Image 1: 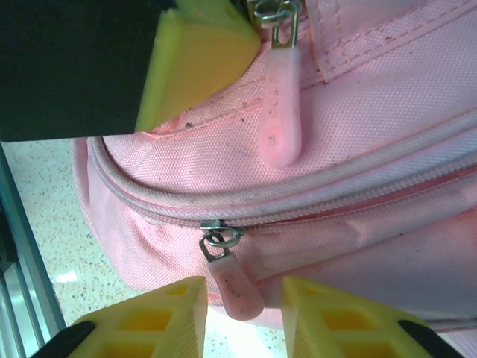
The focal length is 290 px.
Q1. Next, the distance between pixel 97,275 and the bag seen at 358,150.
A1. 28.3 cm

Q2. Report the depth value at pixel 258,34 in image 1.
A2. 7.5 cm

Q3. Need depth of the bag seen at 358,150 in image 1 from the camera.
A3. 7.7 cm

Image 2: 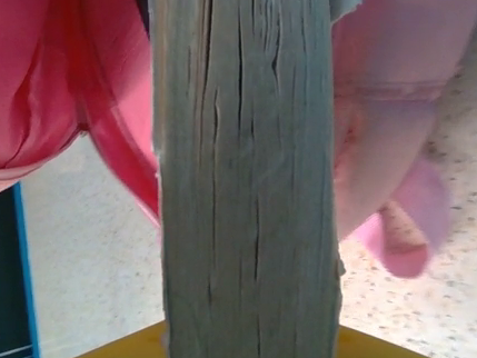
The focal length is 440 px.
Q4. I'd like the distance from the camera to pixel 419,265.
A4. 22.5 cm

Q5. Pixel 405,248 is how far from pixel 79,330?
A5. 50.1 cm

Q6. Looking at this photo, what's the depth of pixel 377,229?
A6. 23.7 cm

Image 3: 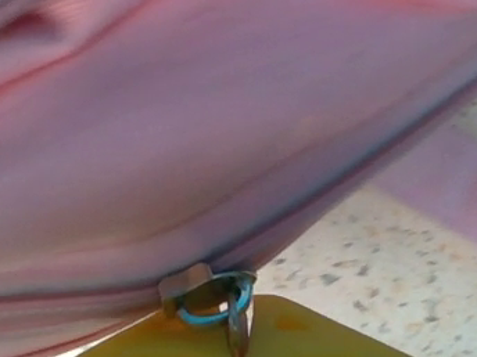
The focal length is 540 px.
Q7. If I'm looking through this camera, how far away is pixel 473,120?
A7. 15.0 cm

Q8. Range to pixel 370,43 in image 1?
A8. 7.8 cm

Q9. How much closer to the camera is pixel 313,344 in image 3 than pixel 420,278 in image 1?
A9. 2.1 cm

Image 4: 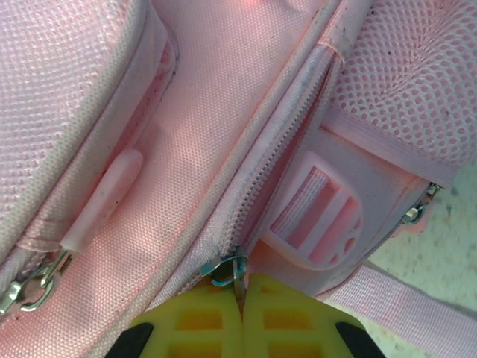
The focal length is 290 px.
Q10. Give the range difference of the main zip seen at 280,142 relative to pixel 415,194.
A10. -2.0 cm

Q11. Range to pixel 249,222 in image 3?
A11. 8.9 cm

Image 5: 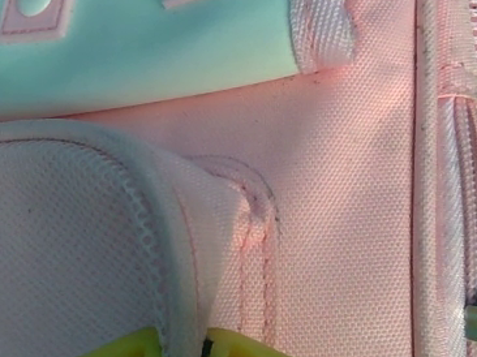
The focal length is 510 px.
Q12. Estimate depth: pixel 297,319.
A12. 10.3 cm

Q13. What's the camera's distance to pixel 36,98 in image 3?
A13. 7.0 cm

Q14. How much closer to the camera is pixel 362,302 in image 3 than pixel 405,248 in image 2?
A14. 7.3 cm

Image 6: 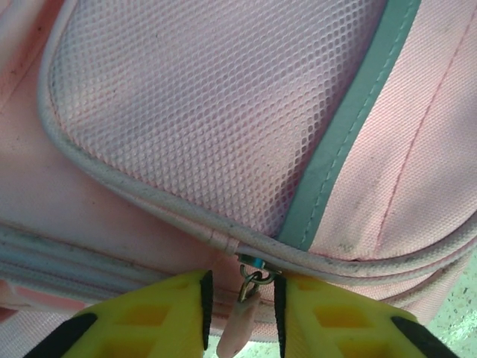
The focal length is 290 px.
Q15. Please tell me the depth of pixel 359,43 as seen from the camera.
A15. 8.7 cm

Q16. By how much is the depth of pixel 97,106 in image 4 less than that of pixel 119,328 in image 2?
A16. 42.0 cm

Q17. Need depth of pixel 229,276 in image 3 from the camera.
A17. 8.8 cm

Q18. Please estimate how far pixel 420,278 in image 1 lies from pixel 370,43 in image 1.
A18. 7.6 cm

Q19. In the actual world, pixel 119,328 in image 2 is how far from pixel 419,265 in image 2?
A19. 37.8 cm

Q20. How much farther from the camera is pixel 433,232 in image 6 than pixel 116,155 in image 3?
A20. 2.1 cm

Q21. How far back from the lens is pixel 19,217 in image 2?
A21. 78.9 cm

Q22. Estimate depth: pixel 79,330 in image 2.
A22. 59.0 cm

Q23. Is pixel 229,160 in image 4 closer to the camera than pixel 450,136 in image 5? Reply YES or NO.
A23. YES

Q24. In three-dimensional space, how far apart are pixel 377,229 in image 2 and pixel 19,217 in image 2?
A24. 72.8 cm

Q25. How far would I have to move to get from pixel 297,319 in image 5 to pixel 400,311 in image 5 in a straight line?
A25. 2.0 cm

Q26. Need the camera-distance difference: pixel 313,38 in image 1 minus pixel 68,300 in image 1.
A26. -21.3 cm

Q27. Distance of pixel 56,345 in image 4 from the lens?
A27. 8.7 cm

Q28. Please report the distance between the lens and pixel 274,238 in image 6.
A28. 8.5 cm

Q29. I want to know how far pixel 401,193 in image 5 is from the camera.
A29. 10.7 cm

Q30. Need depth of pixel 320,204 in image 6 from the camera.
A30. 8.6 cm

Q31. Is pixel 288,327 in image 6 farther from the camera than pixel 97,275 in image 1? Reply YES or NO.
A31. NO

